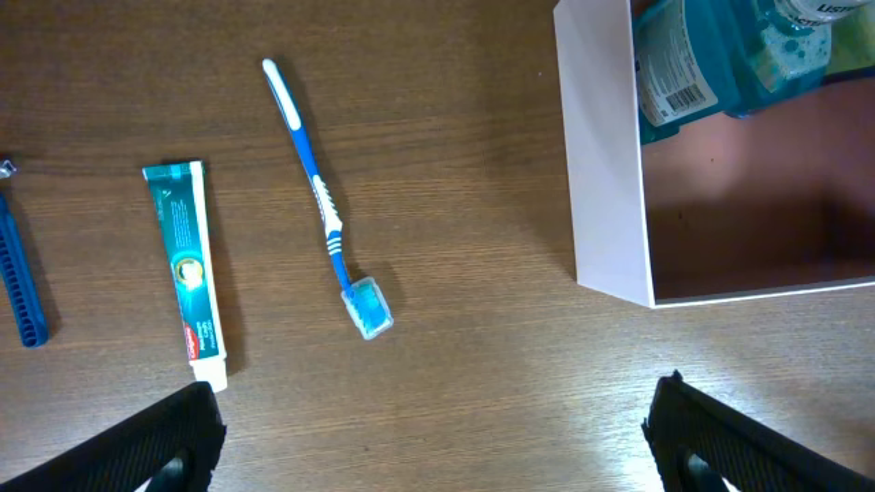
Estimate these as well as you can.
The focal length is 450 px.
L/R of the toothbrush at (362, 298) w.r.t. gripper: Left.
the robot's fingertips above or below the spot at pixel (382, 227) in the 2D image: Below.
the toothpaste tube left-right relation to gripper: Left.
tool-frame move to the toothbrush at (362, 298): 4.8 cm to the left, then 8.6 cm down, then 17.5 cm forward.
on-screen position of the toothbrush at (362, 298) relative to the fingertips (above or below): Above.
